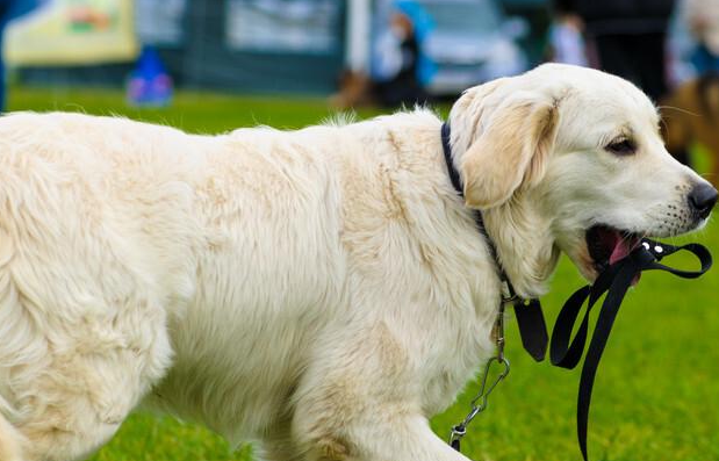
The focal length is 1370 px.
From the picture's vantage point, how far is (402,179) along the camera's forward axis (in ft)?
11.3

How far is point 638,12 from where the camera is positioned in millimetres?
10699

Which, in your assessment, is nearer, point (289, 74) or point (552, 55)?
point (552, 55)

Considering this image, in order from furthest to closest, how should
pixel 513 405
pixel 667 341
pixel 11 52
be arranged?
pixel 11 52
pixel 667 341
pixel 513 405

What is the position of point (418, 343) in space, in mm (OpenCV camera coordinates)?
(140, 267, 3245)

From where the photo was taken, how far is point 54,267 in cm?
288

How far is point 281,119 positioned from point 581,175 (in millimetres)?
18618

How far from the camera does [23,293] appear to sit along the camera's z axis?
2836 millimetres

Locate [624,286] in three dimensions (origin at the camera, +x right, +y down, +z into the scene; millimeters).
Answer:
(667, 141, 3470)

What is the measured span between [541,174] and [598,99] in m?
0.24

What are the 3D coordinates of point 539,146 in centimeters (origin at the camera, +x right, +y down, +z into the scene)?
(44, -21, 341)

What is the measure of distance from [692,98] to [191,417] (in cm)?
1244

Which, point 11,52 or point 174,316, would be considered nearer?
point 174,316

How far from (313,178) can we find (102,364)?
0.75 metres

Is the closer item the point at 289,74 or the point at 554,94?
the point at 554,94

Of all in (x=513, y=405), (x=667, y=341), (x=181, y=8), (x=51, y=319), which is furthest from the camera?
(x=181, y=8)

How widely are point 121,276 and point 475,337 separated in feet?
3.01

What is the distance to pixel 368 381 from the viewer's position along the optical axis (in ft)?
10.5

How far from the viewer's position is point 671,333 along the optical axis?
7.41 m

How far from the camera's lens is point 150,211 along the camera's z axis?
305 centimetres

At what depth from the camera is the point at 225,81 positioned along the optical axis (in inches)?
1309

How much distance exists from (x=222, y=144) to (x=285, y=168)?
0.16m

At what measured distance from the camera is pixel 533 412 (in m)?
5.69
